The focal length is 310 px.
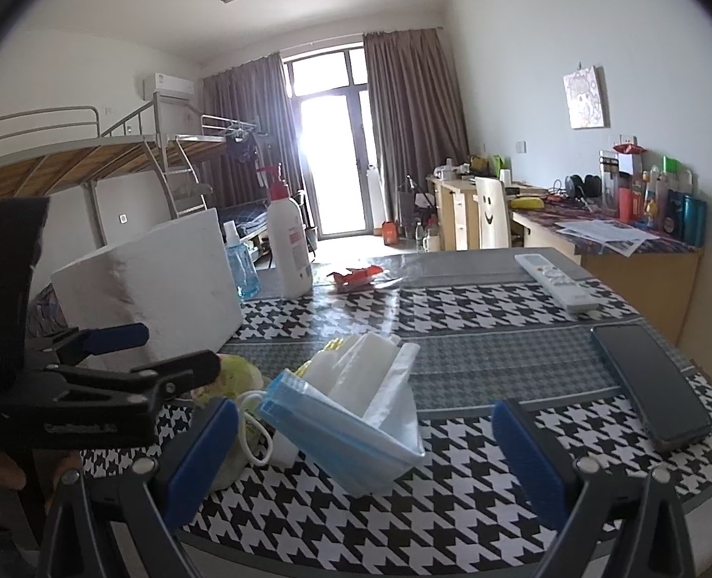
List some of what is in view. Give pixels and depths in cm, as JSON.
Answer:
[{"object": "houndstooth cloth", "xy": [464, 476], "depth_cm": 15.4}, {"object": "blue face masks", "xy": [339, 436], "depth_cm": 13.8}]

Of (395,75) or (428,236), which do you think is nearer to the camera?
(428,236)

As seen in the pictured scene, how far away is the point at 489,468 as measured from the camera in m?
0.155

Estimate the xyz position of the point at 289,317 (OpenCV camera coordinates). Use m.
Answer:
(-0.087, 0.037, 0.398)

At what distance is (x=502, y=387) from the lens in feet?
0.726

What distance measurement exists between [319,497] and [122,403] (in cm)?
12.8

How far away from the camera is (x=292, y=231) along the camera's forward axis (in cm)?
42.7

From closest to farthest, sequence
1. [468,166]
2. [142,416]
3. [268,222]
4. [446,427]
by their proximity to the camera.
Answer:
[142,416], [446,427], [268,222], [468,166]

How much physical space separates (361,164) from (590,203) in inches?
129.02

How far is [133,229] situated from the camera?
246.5cm

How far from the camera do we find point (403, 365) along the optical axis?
22.6cm

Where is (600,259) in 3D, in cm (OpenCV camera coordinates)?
(52.6, -7.5, 51.0)

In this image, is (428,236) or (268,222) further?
(428,236)

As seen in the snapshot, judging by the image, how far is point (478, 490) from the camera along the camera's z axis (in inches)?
5.62

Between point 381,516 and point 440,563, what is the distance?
0.150ft

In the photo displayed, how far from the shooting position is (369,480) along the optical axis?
0.489 feet

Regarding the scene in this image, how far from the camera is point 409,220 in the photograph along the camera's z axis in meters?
3.322

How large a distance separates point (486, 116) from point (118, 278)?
3106 millimetres
